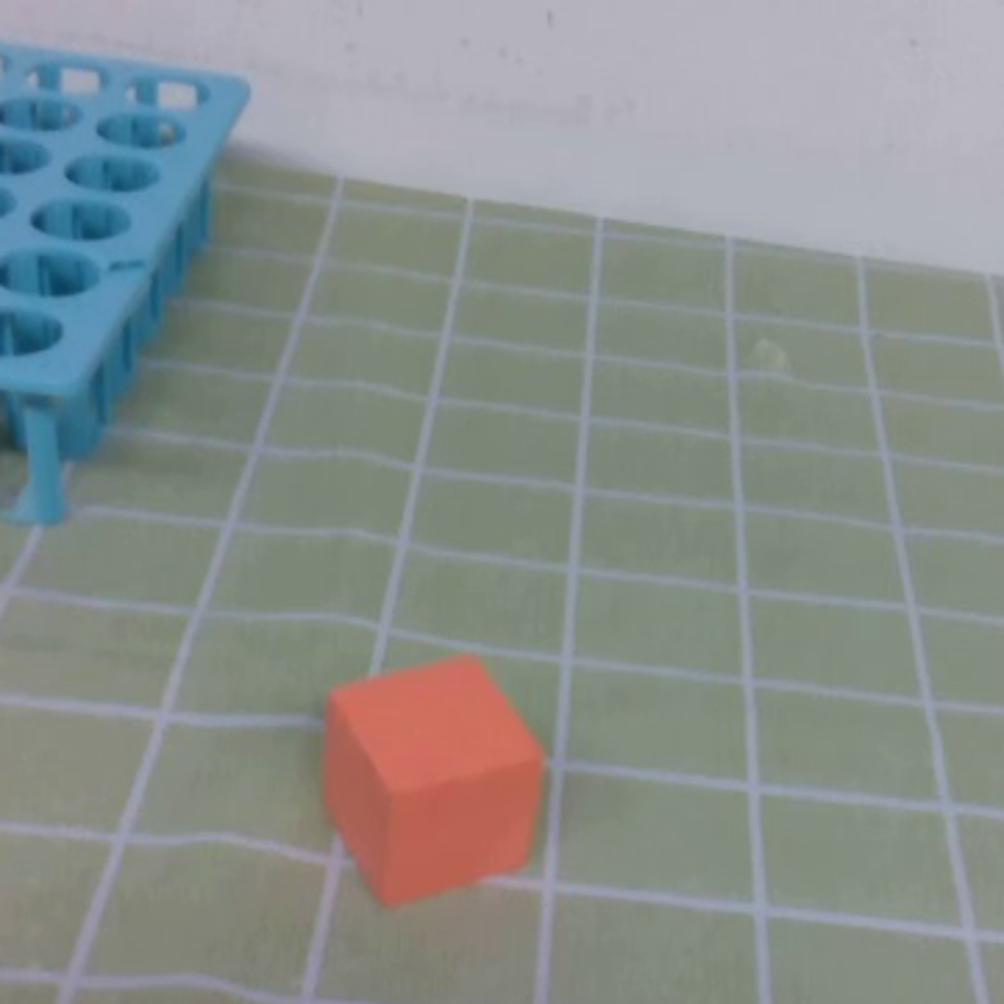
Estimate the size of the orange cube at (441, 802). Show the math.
Physical span ≈ 4.8 cm
Endpoints: (404, 670), (464, 882)
Apparent span = sqrt((464 - 404)^2 + (882 - 670)^2) = 220 px
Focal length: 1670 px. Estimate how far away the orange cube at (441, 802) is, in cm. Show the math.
Depth = focal length * physical span / apparent span = 1670 * 4.8 / 220 = 36.4 cm
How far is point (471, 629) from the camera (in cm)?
43.9
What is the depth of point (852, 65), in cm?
58.1
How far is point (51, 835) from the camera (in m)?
0.37
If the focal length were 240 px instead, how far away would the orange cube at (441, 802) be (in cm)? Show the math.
Depth = focal length * physical span / apparent span = 240 * 4.8 / 220 = 5.2 cm
